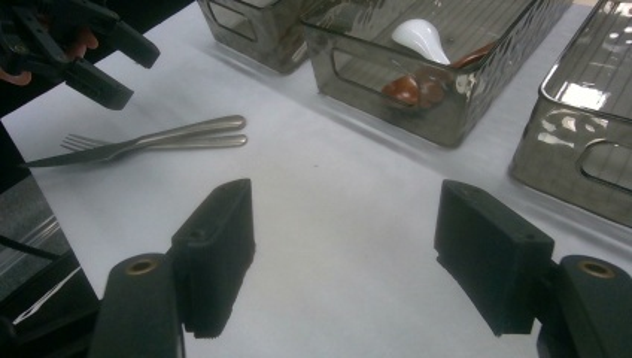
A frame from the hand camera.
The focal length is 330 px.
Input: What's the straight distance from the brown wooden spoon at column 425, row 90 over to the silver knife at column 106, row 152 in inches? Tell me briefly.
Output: Roughly 12.0 inches.
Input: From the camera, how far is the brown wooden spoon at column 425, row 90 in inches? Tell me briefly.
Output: 9.0 inches or so.
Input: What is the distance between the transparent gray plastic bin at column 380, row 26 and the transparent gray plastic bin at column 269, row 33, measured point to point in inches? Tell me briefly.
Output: It's about 5.0 inches.
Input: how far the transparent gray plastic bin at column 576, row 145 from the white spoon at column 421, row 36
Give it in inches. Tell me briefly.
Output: Around 7.5 inches.
